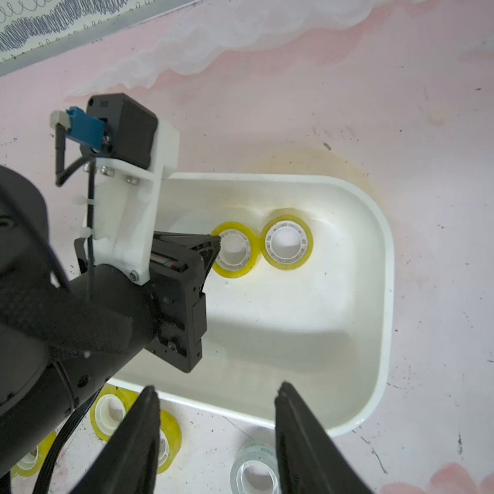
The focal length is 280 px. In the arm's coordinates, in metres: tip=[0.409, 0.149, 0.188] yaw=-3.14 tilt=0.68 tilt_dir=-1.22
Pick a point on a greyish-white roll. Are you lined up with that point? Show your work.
Greyish-white roll: at (251, 453)
Spot straight below the gripper: (264, 333)
Offset right in the image: about -0.013 m
Offset up in the image: about -0.095 m
Image right, in the arm's axes = (cos(yaw), sin(yaw)) = (cos(-3.14), sin(-3.14)) = (-1.000, -0.002)
Image up, in the arm's axes = (-sin(yaw), cos(yaw)) = (0.002, -1.000)
Move = offset right * image right + offset up * image up = -0.013 * (-1.000, -0.002) + (-0.095) * (0.002, -1.000) = (0.013, 0.095) m
New position = tip + move = (0.409, 0.149) + (0.013, 0.095) = (0.422, 0.244) m
Distance to move = sqrt(0.013^2 + 0.095^2) = 0.096 m
Lined up (within 0.02 m)? 0.096 >= 0.02, so no
